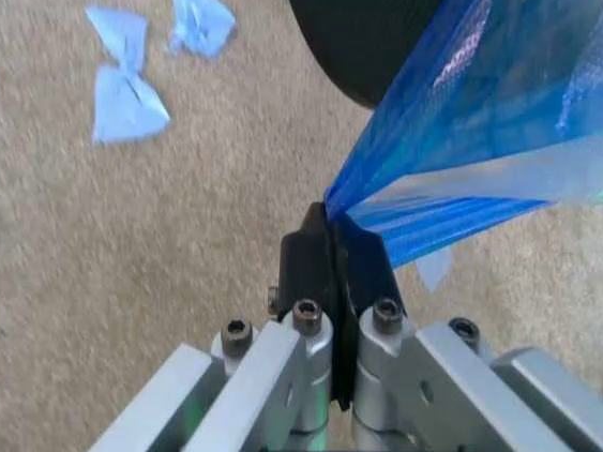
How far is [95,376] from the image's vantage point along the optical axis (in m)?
0.247

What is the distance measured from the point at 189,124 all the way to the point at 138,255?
0.100m

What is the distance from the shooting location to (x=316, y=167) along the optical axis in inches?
14.57

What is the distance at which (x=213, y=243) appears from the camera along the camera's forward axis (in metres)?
0.304

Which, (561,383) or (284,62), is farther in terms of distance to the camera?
(284,62)

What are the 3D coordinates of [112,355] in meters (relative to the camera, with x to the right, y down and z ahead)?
(-0.140, 0.072, 0.254)

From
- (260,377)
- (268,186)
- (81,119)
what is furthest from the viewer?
(268,186)

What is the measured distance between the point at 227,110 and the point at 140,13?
0.101 meters

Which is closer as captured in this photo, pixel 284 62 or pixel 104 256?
pixel 104 256

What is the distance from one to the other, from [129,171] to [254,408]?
0.867 ft

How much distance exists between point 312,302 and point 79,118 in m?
0.267

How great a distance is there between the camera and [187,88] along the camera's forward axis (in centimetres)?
32.0

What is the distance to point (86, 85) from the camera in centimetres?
28.0

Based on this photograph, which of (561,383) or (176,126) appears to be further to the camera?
(176,126)

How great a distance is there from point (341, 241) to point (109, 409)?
0.726 ft

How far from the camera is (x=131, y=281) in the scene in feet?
0.882

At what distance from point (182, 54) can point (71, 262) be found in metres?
0.170

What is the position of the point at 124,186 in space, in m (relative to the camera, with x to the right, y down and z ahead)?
(-0.144, -0.024, 0.279)

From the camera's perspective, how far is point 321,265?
109mm

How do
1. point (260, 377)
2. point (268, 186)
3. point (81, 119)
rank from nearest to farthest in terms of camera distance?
point (260, 377) → point (81, 119) → point (268, 186)

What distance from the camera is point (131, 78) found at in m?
0.297

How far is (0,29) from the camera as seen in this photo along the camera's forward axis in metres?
0.260

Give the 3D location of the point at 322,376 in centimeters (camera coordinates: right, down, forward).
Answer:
(0.6, 2.9, 9.1)
